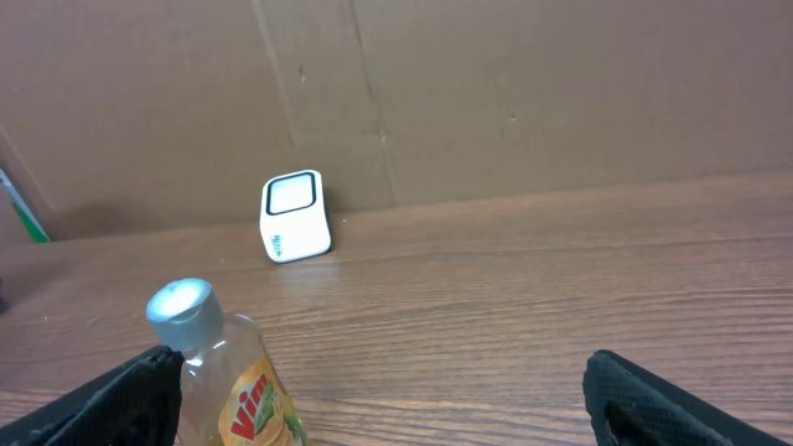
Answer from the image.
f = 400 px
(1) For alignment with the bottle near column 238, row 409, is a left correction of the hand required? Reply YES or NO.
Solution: YES
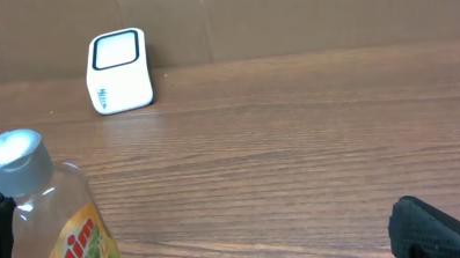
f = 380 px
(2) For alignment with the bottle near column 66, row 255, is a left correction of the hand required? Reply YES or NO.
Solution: YES
